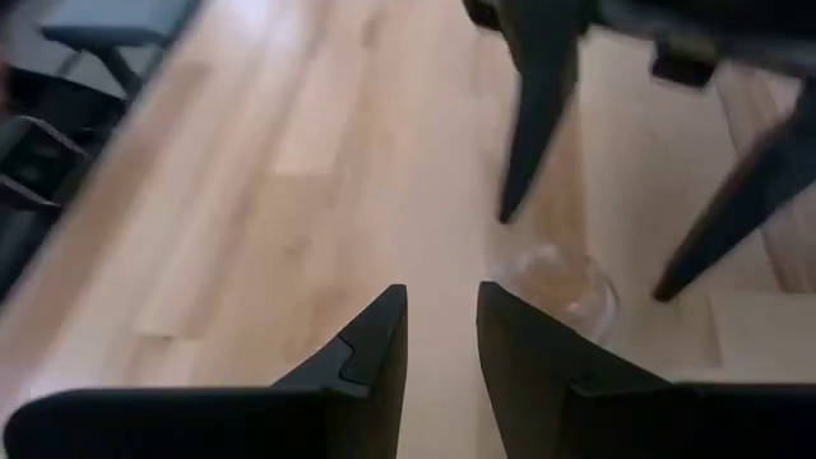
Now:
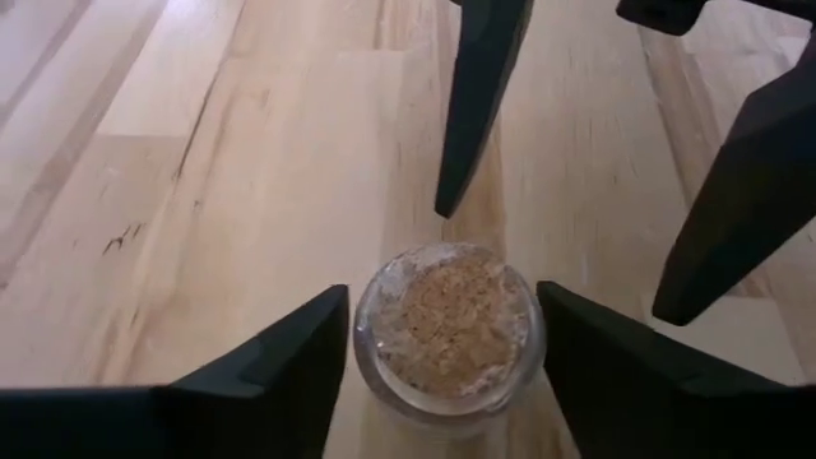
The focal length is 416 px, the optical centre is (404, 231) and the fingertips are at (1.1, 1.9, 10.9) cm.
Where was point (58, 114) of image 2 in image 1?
[241, 161]
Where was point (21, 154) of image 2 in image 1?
[222, 192]
